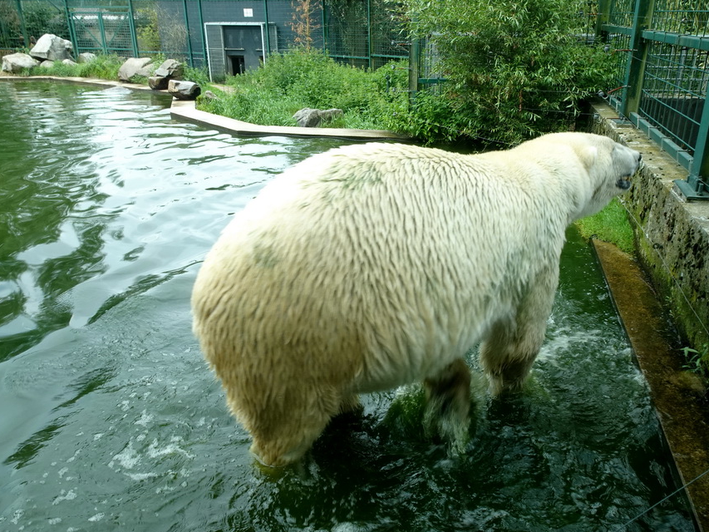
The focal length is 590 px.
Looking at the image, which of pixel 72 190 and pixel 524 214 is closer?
pixel 524 214

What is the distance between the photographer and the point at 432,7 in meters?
7.67

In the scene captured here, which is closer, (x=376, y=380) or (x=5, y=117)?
(x=376, y=380)

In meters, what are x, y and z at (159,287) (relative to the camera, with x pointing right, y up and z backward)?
(-1.47, -0.16, -4.50)

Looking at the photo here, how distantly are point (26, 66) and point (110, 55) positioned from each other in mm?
2457

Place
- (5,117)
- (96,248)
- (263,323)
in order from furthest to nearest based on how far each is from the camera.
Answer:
1. (5,117)
2. (96,248)
3. (263,323)

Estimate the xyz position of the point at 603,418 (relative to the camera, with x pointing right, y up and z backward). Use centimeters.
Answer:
(129, -79, -298)

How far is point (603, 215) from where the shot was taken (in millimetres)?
5463

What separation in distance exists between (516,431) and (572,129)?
234 inches

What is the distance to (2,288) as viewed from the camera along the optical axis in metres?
4.39

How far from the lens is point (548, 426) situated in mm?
2995

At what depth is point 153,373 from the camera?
3.48 metres

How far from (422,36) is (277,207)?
6.98 metres

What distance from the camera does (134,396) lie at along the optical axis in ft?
10.7

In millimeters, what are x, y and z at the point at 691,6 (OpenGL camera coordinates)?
(3042, 2347, -5229)

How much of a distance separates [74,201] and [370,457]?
4.76 metres

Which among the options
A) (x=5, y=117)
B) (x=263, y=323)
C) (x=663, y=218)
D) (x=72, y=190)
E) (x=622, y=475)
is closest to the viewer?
(x=263, y=323)

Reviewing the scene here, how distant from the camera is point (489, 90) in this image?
25.2 ft

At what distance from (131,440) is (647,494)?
2.41 m

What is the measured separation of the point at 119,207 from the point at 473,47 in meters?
4.75

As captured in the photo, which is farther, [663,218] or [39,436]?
[663,218]

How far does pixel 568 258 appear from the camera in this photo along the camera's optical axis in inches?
192

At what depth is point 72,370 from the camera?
3520 mm
